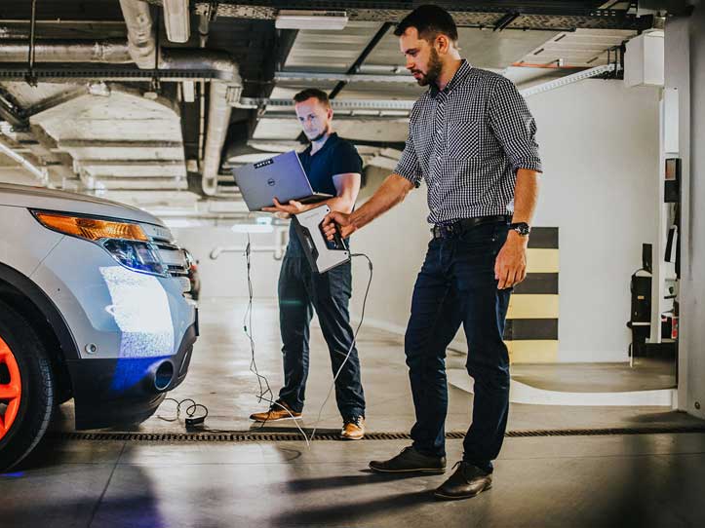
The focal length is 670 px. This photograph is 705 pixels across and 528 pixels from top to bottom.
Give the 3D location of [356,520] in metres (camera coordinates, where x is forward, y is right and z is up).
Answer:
(2.01, 0.01, -0.76)

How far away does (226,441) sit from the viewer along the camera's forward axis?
9.70ft

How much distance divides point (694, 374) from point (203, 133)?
817 cm

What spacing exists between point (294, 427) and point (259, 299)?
18715 millimetres

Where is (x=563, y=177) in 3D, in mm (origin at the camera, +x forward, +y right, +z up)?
(6576, 2010, 826)

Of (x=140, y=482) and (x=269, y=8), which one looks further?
(x=269, y=8)

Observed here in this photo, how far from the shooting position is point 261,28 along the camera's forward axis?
6.57 meters

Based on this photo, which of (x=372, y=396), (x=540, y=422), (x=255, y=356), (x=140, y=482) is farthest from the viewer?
(x=255, y=356)

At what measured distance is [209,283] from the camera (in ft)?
76.9

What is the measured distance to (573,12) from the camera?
4729mm

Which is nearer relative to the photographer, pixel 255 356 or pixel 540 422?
pixel 540 422

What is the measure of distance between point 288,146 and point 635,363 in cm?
511

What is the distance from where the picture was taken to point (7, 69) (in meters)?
5.69

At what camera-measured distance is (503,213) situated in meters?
2.29

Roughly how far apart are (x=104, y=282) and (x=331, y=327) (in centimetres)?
116

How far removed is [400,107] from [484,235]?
4827 millimetres

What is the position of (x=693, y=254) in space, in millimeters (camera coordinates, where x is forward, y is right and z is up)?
(3659, 1794, 49)

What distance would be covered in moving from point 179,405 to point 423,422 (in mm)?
1741

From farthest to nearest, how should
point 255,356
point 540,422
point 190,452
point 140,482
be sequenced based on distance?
point 255,356 > point 540,422 > point 190,452 > point 140,482

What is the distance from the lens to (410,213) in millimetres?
9938

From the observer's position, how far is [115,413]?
7.39 feet

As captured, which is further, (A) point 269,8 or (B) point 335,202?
(A) point 269,8

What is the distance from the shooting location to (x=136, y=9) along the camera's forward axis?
172 inches
